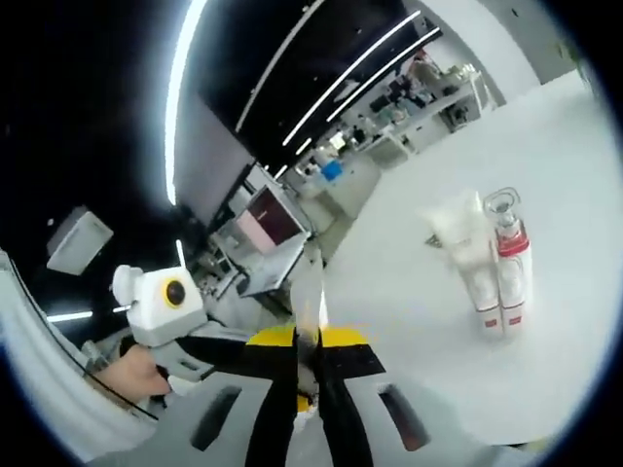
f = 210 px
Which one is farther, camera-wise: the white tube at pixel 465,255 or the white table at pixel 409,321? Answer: the white table
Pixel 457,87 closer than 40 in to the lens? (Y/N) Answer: N
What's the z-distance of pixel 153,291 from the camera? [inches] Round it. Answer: about 5 in
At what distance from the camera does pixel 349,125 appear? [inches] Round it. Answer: about 158 in
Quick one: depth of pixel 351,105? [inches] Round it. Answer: about 148 in
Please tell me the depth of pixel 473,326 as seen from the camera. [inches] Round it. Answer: about 8 in
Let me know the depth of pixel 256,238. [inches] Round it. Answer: about 37 in
